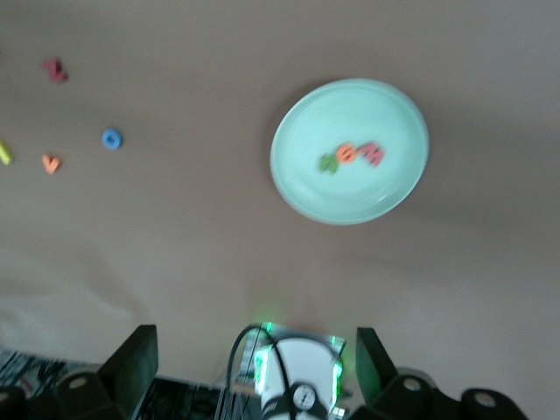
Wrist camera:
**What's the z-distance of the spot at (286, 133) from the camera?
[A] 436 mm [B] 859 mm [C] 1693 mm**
A

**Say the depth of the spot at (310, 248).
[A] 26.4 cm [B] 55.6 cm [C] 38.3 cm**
B

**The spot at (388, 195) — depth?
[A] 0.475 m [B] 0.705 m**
A

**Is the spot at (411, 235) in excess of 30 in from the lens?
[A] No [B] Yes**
A

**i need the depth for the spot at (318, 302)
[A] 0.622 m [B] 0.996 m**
A

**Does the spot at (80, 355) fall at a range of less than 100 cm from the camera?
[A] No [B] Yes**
B

